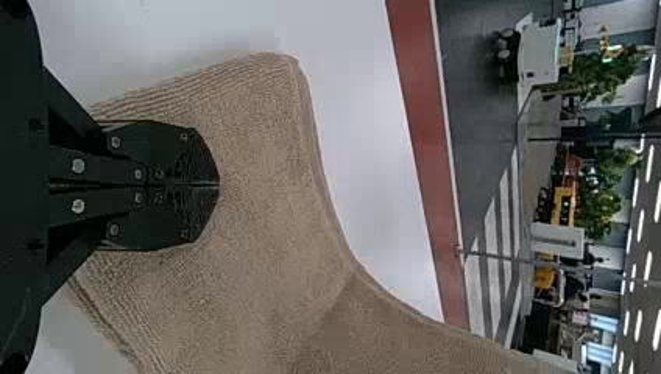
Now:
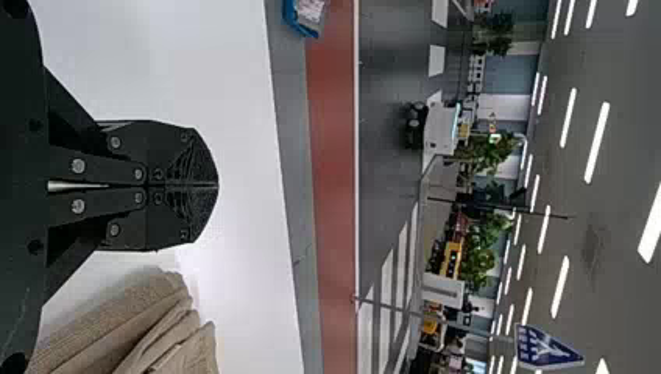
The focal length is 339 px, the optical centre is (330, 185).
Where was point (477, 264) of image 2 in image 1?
[598, 208]
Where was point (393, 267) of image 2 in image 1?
[496, 218]
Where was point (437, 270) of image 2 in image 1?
[547, 219]
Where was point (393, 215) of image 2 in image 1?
[490, 163]
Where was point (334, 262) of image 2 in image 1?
[433, 215]
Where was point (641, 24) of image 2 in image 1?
out of view
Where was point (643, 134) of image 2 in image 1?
out of view
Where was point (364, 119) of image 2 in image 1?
[446, 56]
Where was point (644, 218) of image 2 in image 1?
out of view
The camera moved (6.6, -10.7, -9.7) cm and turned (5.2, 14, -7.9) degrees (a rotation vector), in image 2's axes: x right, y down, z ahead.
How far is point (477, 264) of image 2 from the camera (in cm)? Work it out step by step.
Match in image 1: (598, 208)
Lens distortion: small
Without the rotation = (598, 208) rotated by (-5.2, -14, 7.9) degrees = (479, 261)
Parallax in y = 261 - 264 = -3 px, too small to triangulate
Estimated depth ≈ 1011.7 cm
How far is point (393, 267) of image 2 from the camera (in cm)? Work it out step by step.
Match in image 1: (496, 218)
Lens distortion: small
Without the rotation = (496, 218) rotated by (-5.2, -14, 7.9) degrees = (397, 261)
Parallax in y = 261 - 267 = -6 px, too small to triangulate
Estimated depth ≈ 530.3 cm
